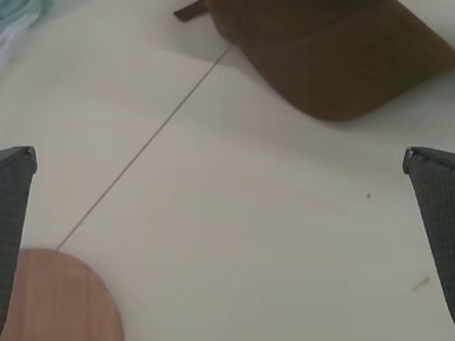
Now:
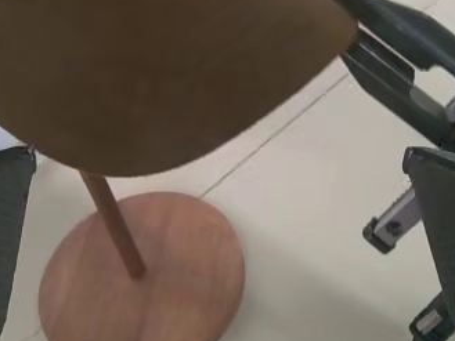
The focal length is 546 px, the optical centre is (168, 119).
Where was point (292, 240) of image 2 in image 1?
[169, 279]
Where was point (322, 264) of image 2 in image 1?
[206, 300]
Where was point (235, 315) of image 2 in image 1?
out of view
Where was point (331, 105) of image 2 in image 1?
[184, 122]
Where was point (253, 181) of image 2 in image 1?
[116, 219]
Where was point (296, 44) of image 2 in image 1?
moved
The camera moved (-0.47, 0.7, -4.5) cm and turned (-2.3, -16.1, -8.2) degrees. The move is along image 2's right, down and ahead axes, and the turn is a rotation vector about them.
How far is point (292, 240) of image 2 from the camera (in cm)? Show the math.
In image 1: (169, 279)
Lens distortion: small
Without the rotation = (169, 279) rotated by (2.3, 16.1, 8.2) degrees = (303, 270)
Disparity in y = 270 - 240 = 30 px
Pixels from centre = 270 - 119 = 151 px
Depth = (focal length * move down - pixels from centre * move ahead) / disparity = (546 * 0.7 - 151 * (-4.5)) / 30 = (382.2 - (-679.5)) / 30 = 1061.7 / 30 = 35.4 cm
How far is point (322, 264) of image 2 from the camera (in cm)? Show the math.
In image 1: (206, 300)
Lens distortion: small
Without the rotation = (206, 300) rotated by (2.3, 16.1, 8.2) degrees = (339, 300)
Disparity in y = 300 - 264 = 36 px
Pixels from centre = 300 - 119 = 181 px
Depth = (focal length * move down - pixels from centre * move ahead) / disparity = (546 * 0.7 - 181 * (-4.5)) / 36 = (382.2 - (-814.5)) / 36 = 1196.7 / 36 = 33.2 cm
